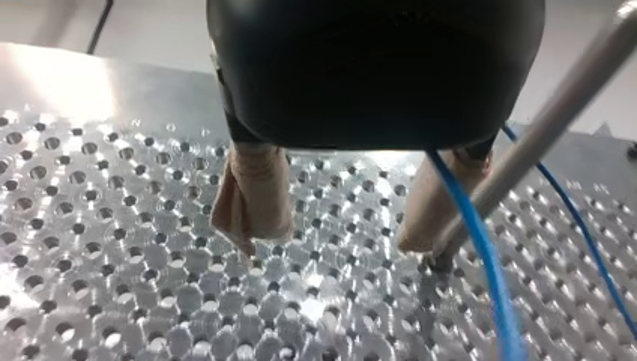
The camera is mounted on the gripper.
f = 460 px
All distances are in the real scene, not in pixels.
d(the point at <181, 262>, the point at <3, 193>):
99 mm
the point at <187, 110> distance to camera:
284 mm
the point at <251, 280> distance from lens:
231 mm
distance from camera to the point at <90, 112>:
271 mm
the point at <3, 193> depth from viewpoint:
235 mm
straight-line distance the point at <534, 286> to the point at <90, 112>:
275 mm
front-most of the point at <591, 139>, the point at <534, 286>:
The point at <534, 286>
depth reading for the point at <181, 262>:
230 mm
